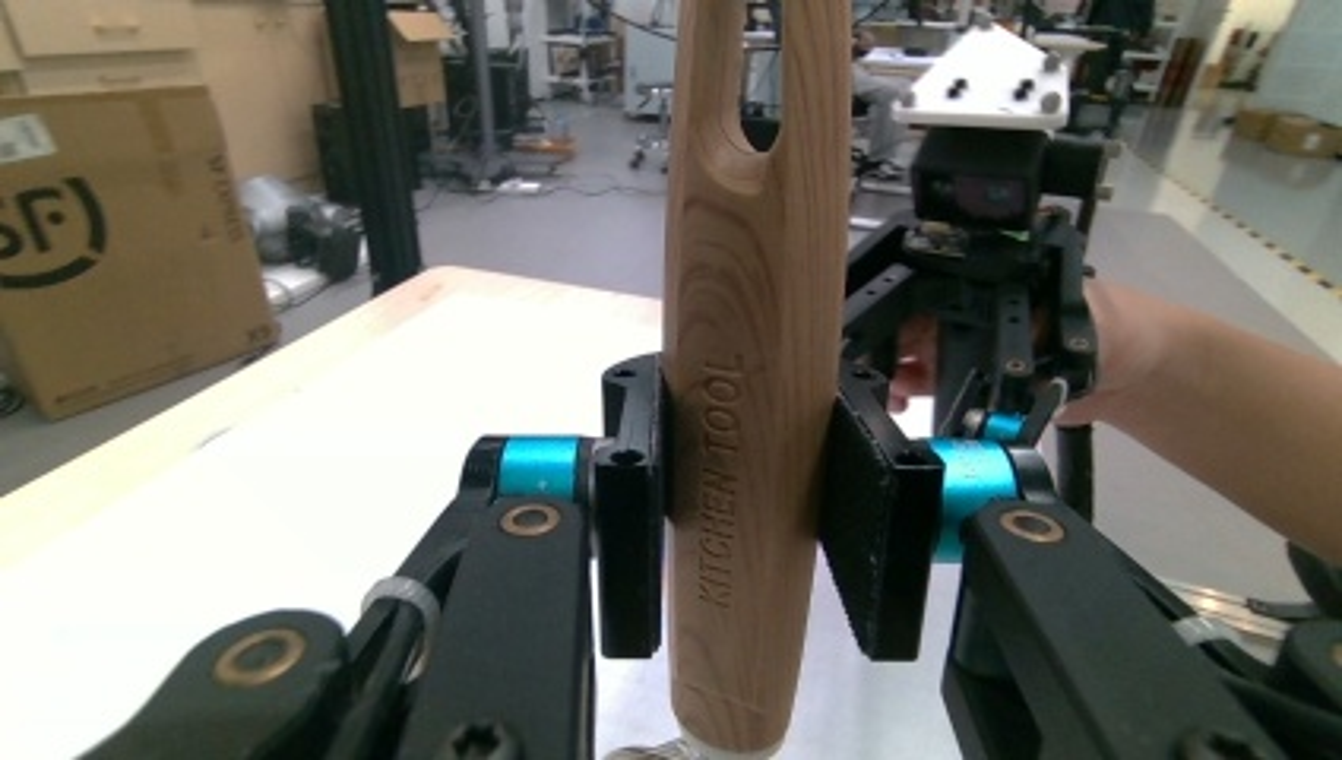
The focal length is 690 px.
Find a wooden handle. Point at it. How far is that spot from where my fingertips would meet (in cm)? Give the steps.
Where the fingertips would meet: at (734, 418), depth ≈ 11.2 cm
Wooden handle: at (758, 207), depth ≈ 8.3 cm
Forward = object depth − fingertip depth = 8.3 − 11.2 = -2.9 cm
Right of the fingertips ≈ 0.0 cm
Down from the fingertips ≈ -2.7 cm
Total distance = √(forward² + right² + down²) = √((-2.9)² + 0.0² + (-2.7)²) = 4.0 cm
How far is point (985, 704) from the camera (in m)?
0.073
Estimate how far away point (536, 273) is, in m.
2.432
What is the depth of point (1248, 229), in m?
3.165
